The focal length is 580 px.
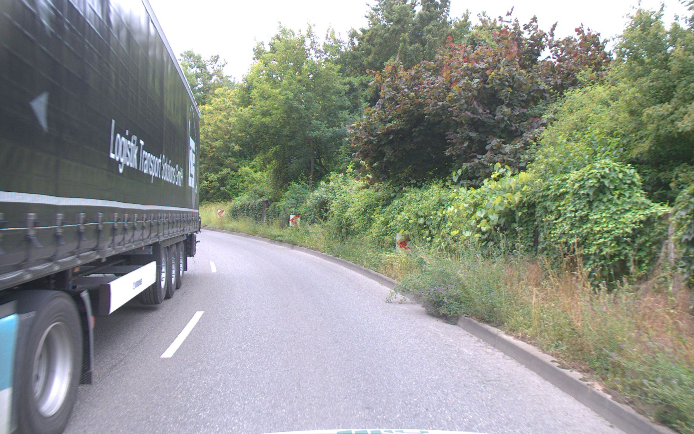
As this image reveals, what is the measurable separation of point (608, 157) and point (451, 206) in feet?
16.3

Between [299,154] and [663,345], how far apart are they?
27.3 m

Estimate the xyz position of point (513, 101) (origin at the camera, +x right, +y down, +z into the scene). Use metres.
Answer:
(3.70, -2.44, 13.41)

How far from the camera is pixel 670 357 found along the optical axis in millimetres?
4102

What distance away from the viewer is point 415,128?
54.6 ft

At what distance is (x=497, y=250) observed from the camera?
31.0 feet

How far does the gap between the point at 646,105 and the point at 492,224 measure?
2951 mm

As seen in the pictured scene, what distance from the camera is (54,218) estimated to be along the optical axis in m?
3.40

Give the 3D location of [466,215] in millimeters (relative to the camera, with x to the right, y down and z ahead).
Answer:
(2009, 34, 10328)

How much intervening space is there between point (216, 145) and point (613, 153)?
4272 centimetres

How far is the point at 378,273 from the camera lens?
45.6ft

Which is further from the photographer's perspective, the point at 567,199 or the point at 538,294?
the point at 567,199

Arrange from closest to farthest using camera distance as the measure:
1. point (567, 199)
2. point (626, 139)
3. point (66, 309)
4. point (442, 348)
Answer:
point (66, 309)
point (442, 348)
point (567, 199)
point (626, 139)

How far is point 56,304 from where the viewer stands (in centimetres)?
383

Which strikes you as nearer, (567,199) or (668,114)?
(668,114)

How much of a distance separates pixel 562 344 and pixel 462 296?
223cm

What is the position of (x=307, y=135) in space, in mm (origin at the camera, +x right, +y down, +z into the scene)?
(-2223, -3670, 28870)

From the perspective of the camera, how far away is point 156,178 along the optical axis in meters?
7.47

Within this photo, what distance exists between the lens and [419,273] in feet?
33.7

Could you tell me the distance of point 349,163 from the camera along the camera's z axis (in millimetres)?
27638

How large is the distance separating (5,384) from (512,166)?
1017cm

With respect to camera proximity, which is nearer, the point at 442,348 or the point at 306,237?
the point at 442,348

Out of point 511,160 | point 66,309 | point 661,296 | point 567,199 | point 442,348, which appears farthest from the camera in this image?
point 511,160
